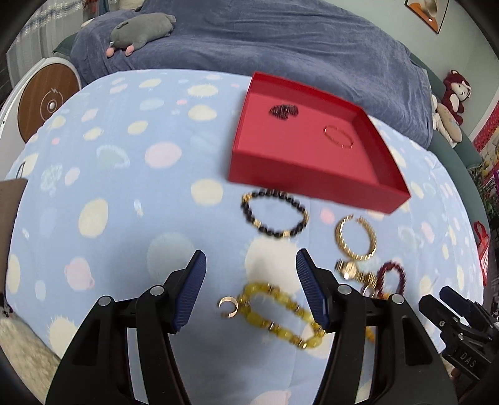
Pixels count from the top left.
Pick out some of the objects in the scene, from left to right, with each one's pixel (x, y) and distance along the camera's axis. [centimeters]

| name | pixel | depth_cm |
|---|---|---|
| dark brown hair clip | [282, 111] | 30.3 |
| red box | [332, 150] | 28.1 |
| gold bangle | [340, 241] | 19.1 |
| gold wristwatch | [349, 270] | 17.3 |

